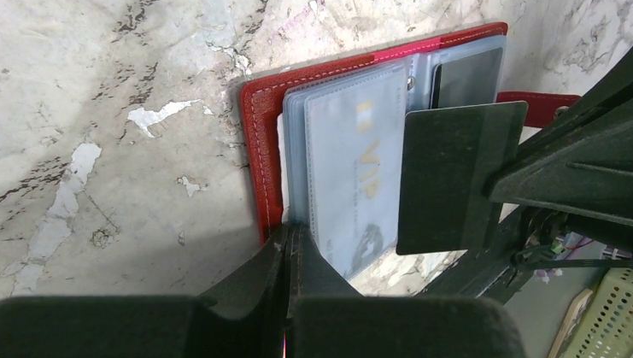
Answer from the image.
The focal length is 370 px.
Say the depth of the spot at pixel x=219, y=151. (in centimetres) Number only.
12.4
Say the depth of the spot at pixel x=108, y=27. (in centimetres) Number only.
9.3
Say the depth of the spot at pixel x=600, y=66. (in centimetres) Number only.
32.4
Say the depth of the spot at pixel x=149, y=319. (in centimetres) Number only.
3.1
Say the depth of the spot at pixel x=541, y=209. (in centimetres) Number only.
33.6
Say the depth of the spot at pixel x=156, y=223. (in centimetres) Number only.
11.8
Depth to the spot at pixel x=488, y=79, please. (in centimetres) Number only.
19.3
